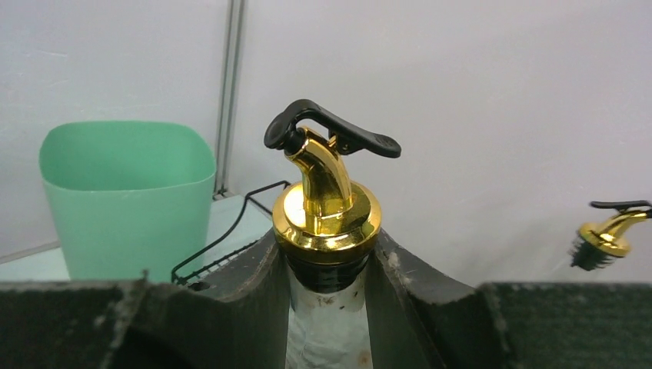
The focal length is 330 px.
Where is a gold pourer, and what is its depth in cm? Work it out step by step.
Location: (600, 245)
Edges: (593, 268), (624, 201)
Size in pixels = sqrt((624 - 593)^2 + (268 - 201)^2) = 74 px
True size: about 5.8 cm
Distance from the camera = focal length * true size / size in pixels = 330 * 5.8 / 74 = 25.9 cm
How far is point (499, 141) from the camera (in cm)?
45.3
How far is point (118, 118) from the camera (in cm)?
65.1
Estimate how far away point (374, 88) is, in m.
0.56
